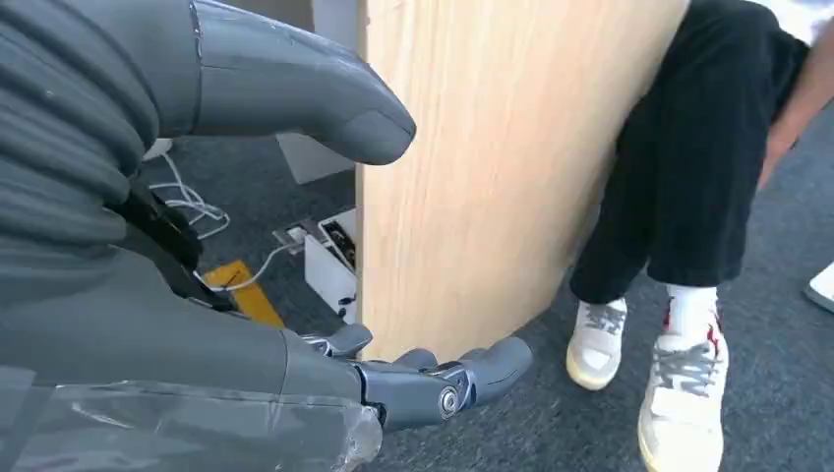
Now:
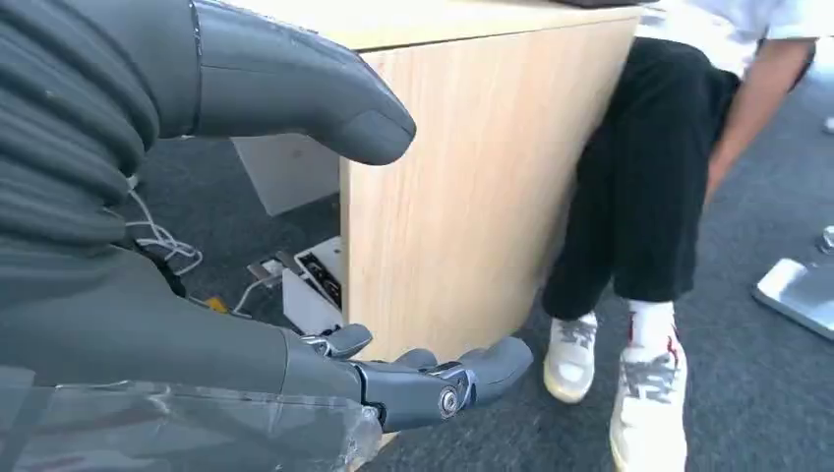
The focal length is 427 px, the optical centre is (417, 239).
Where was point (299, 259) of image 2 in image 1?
[323, 226]
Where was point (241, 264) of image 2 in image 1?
[267, 229]
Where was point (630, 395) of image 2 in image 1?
[663, 386]
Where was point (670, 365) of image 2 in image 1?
[709, 355]
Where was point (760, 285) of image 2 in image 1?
[812, 283]
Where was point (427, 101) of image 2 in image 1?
[452, 51]
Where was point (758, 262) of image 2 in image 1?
[812, 257]
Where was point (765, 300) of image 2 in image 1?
[816, 298]
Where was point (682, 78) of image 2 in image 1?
[744, 41]
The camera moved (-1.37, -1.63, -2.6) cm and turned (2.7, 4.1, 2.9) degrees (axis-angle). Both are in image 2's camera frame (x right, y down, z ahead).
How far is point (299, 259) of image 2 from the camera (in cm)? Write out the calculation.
In image 1: (323, 226)
Lens distortion: small
With the camera's turn undone = (323, 226) rotated by (-2.7, -4.1, -2.9) degrees = (290, 252)
Parallax in x = 290 - 299 = -9 px, too small to triangulate
Depth ~ 96.4 cm
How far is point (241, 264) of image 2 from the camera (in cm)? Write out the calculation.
In image 1: (267, 229)
Lens distortion: small
With the camera's turn undone = (267, 229) rotated by (-2.7, -4.1, -2.9) degrees = (232, 258)
Parallax in x = 232 - 241 = -9 px, too small to triangulate
Depth ~ 112.1 cm
